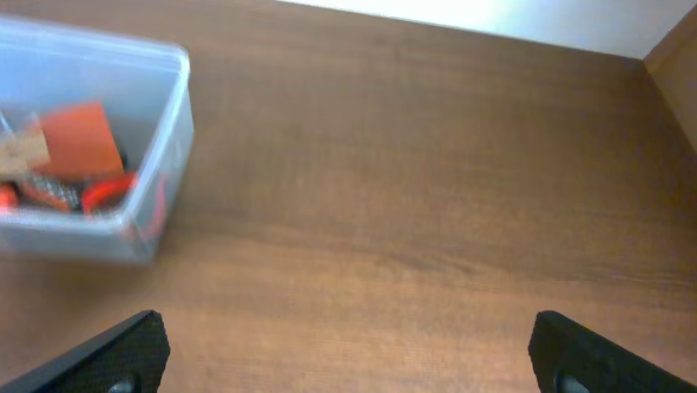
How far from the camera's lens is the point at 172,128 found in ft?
1.043

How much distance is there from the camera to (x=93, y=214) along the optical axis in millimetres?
349

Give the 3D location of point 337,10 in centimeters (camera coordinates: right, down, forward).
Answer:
(-1.7, -29.5, 59.8)

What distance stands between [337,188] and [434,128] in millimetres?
164

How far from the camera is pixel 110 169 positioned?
35.0 centimetres

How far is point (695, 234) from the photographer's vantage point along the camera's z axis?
0.473 meters

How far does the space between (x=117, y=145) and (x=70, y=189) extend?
0.068m

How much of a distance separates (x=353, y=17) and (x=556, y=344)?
0.600 meters

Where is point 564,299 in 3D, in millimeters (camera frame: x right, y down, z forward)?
(222, 105, 394)

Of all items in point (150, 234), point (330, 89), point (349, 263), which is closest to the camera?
point (150, 234)

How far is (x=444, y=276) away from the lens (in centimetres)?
38.5

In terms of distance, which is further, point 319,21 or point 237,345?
point 319,21

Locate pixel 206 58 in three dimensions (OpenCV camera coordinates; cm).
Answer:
(-18.5, -18.0, 49.3)

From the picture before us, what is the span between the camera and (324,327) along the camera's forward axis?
34.0 cm

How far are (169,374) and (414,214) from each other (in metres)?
0.272

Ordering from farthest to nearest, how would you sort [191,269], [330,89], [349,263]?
[330,89]
[349,263]
[191,269]

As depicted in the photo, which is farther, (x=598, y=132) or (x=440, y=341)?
(x=598, y=132)

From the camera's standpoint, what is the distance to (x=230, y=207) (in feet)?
1.266

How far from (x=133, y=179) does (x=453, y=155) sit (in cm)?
35.5

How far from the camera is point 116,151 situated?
0.362m

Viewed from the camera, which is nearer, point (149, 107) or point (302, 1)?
point (149, 107)

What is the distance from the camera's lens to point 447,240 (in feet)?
1.340

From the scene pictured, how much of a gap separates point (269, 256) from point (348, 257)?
0.076 metres
